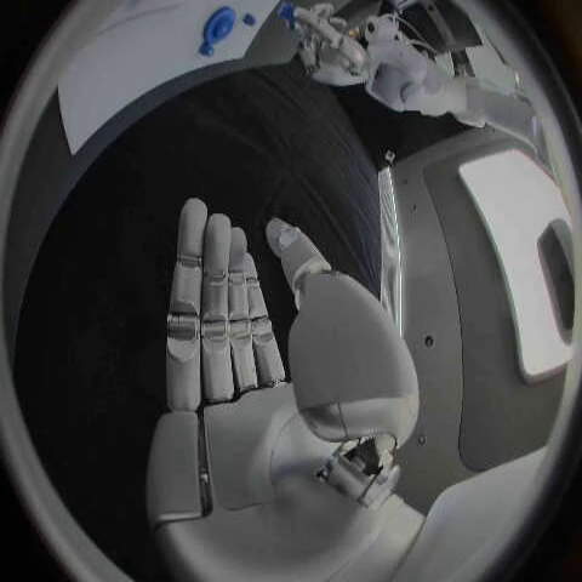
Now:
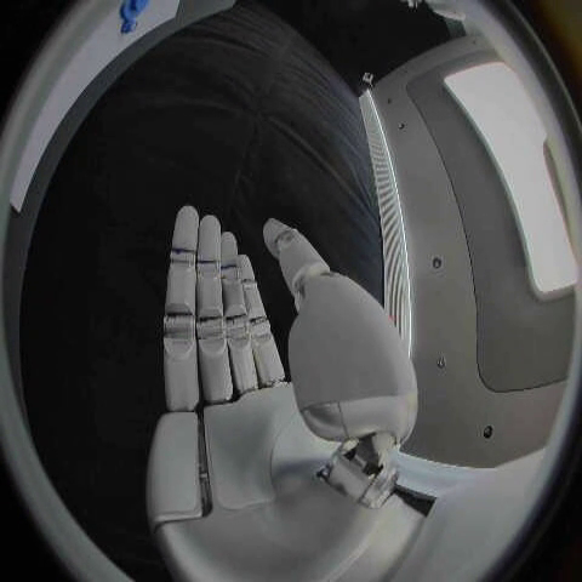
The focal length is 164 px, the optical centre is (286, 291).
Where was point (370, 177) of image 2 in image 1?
[377, 250]
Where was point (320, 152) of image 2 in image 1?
[336, 217]
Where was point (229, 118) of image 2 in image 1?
[263, 162]
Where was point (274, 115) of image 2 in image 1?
[301, 172]
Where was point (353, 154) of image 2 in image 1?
[365, 226]
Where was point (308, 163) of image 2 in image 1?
[323, 224]
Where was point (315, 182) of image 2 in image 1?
[327, 244]
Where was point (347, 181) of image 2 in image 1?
[355, 249]
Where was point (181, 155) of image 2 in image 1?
[214, 180]
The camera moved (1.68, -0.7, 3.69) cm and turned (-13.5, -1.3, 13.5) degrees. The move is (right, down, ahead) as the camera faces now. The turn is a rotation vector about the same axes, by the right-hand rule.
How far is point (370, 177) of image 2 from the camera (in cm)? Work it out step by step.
In image 1: (377, 250)
Lens distortion: too large to triangulate
Depth by eye ≈ 119.0 cm
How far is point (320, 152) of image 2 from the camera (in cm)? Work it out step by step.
In image 1: (336, 217)
Lens distortion: too large to triangulate
Depth by eye ≈ 84.6 cm
